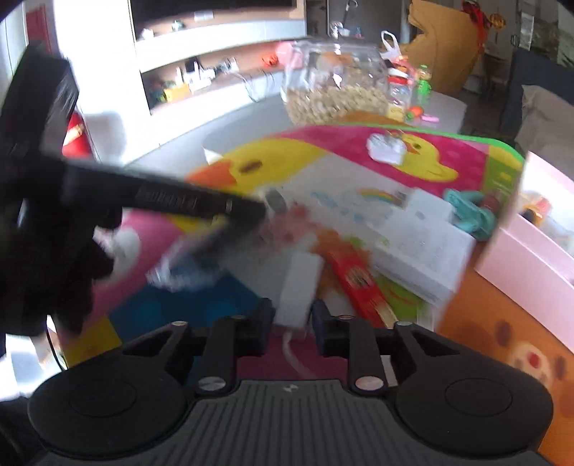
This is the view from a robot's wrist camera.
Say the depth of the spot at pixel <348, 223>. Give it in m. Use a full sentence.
The distance between the lens and the spot at pixel <348, 223> is 0.234m.
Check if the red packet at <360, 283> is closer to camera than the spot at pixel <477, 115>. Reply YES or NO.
YES
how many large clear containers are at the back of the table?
there's one.
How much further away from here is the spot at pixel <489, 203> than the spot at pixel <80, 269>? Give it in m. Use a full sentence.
Subtracting the depth of the spot at pixel <80, 269> from that of the spot at pixel <489, 203> gives 0.113m.
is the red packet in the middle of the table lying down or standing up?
it's lying down.
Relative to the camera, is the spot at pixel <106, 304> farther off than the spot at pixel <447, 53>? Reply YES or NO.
NO
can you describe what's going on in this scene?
a black gripper is reaching over a table with a brightly coloured, patterned cover, and a small white item is near its fingertips. packets, white boxy items and a teal bundle are scattered around, with a clear container and bottles further back. another black device reaches in from the left.
